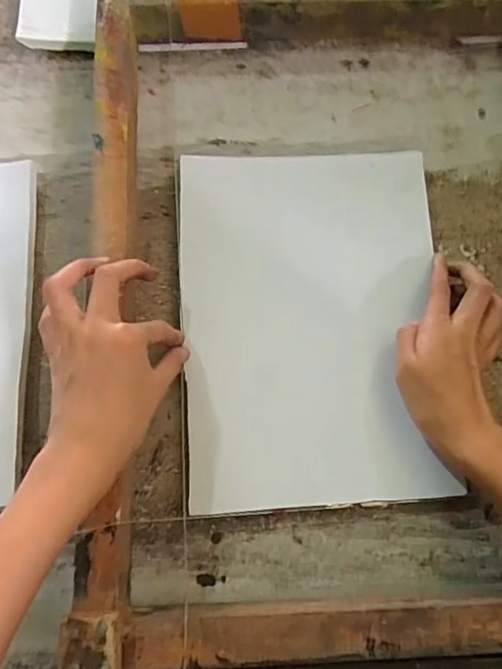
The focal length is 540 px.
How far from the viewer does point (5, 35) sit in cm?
49.5

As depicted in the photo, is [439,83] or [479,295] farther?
[439,83]

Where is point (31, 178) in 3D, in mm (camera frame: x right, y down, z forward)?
(-178, -126, 440)

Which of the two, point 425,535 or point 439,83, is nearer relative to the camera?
point 425,535

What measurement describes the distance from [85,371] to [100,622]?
14.2cm

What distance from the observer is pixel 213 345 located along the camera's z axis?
15.67 inches

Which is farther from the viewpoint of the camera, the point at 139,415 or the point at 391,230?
the point at 391,230

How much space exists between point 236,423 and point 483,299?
19.6 cm

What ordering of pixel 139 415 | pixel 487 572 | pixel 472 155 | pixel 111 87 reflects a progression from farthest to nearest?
1. pixel 472 155
2. pixel 111 87
3. pixel 487 572
4. pixel 139 415

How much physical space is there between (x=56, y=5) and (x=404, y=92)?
0.316 meters

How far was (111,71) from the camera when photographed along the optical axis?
1.387 feet

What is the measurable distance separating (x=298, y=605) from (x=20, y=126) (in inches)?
17.16

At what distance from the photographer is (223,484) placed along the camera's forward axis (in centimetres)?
37.1

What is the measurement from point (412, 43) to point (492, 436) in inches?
14.33

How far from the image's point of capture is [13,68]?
1.580 ft

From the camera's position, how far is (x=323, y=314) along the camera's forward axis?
411 mm

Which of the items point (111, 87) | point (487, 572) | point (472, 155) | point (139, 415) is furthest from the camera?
point (472, 155)

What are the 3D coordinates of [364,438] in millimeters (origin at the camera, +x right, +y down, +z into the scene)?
(81, 74, 382)

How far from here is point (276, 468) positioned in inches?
14.79

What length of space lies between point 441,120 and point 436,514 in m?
0.330

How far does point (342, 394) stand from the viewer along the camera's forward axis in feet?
1.286

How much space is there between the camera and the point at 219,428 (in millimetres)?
382

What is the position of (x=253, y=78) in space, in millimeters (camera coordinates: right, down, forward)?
(2, -228, 482)
